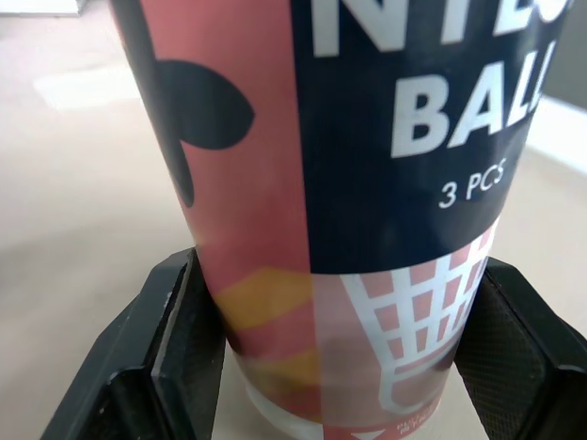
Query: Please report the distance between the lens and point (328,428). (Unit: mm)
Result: About 74 millimeters.
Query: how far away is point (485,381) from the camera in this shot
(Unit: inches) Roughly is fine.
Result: About 3 inches.
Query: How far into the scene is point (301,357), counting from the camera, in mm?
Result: About 63 millimeters.
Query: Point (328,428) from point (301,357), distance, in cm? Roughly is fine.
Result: About 2 centimeters.
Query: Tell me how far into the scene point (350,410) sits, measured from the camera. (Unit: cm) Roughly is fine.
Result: About 7 centimeters.
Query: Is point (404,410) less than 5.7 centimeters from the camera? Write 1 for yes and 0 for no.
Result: 0
